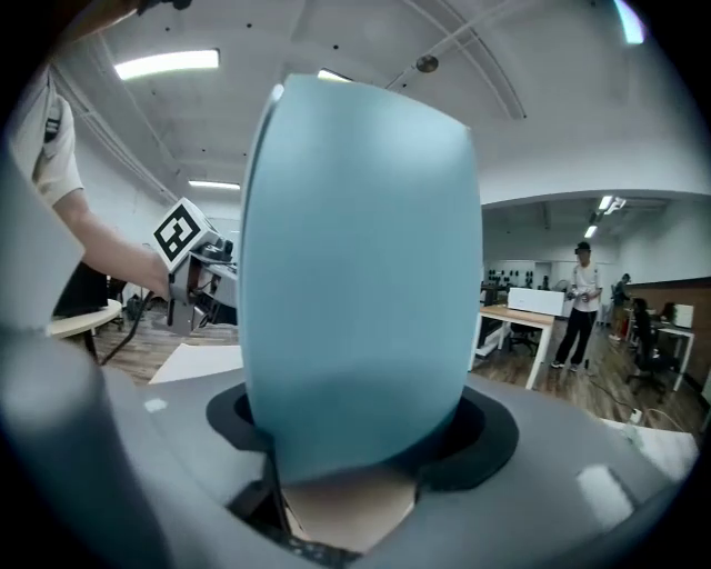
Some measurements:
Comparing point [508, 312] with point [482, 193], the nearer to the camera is point [508, 312].
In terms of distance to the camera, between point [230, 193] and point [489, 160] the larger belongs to point [230, 193].
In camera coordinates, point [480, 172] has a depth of 6 ft.
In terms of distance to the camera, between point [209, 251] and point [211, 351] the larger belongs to point [211, 351].
